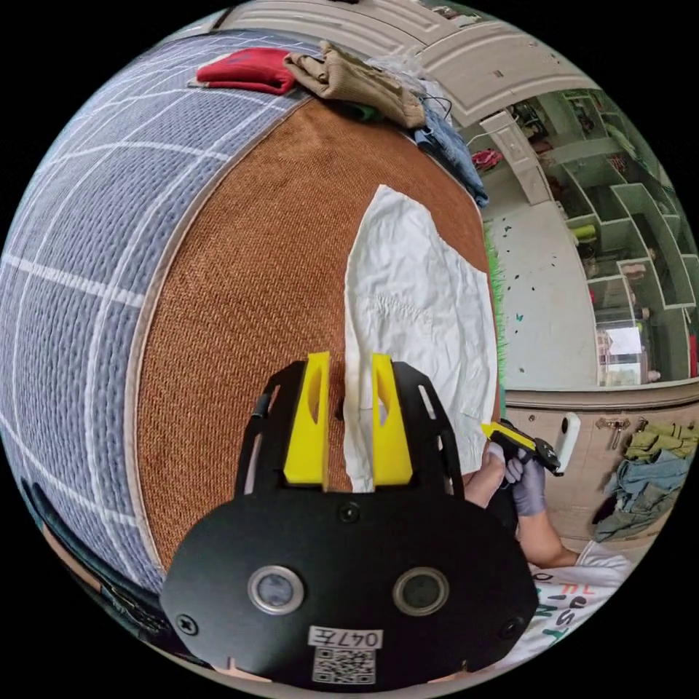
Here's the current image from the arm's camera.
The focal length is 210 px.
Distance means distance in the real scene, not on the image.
line length the spot at pixel (346, 276) to the spot at pixel (362, 234)	104 mm
line length the spot at pixel (277, 352) to the spot at pixel (517, 370)	2170 mm
line length the spot at pixel (496, 475) to the spot at pixel (311, 344)	675 mm
